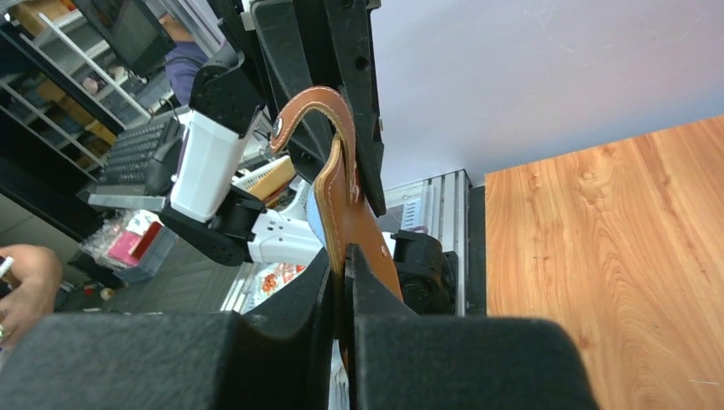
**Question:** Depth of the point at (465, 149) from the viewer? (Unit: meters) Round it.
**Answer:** 0.72 meters

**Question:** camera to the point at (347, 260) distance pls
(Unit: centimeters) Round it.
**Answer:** 12 centimeters

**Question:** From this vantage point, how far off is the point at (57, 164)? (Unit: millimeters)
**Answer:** 3837 millimeters

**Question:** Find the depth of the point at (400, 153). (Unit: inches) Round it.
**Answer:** 30 inches

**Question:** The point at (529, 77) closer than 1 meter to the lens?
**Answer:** yes

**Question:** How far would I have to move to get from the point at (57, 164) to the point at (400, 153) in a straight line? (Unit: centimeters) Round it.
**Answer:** 450 centimeters

